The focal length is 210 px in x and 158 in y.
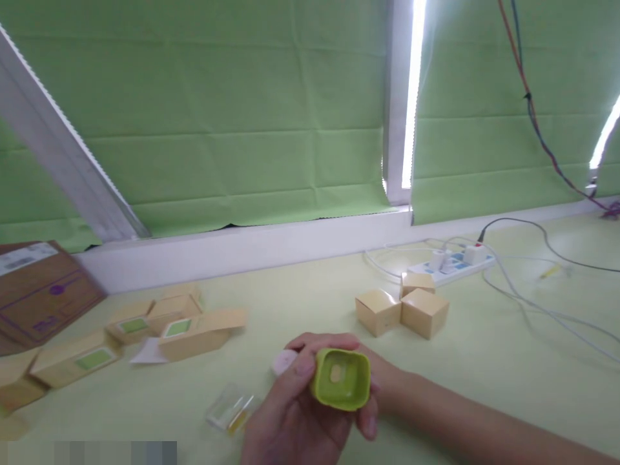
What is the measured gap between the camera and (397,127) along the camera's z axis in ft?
1.864

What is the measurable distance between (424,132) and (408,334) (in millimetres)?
617

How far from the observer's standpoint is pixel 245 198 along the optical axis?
0.612 meters

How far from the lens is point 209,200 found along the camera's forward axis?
0.601 m

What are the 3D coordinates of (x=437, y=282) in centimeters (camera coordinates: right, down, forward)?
(26.6, 13.8, 41.4)

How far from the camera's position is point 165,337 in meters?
0.326

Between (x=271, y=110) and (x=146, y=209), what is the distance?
46.5 centimetres

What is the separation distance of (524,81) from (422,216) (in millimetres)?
499

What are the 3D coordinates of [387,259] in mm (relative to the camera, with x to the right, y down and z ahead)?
(219, 99, 570)

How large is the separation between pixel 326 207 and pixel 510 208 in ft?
2.011

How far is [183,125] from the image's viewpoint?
1.645ft

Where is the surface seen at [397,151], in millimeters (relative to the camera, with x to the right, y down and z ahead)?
(255, -311, 596)

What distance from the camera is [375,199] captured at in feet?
2.215

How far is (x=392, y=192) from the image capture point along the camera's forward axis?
0.654 m

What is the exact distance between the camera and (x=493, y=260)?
0.449 m

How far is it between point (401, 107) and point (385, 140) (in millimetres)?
103

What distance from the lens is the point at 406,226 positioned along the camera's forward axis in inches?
24.41
